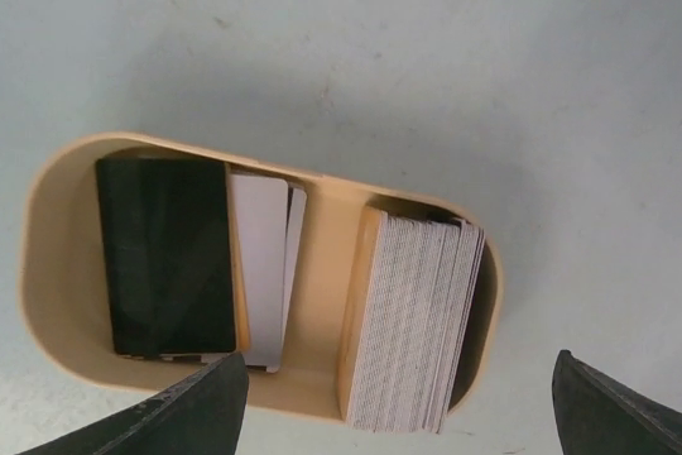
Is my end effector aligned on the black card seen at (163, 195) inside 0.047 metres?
Nope
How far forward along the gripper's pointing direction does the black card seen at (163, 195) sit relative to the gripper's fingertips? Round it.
0.10 metres in the pointing direction.
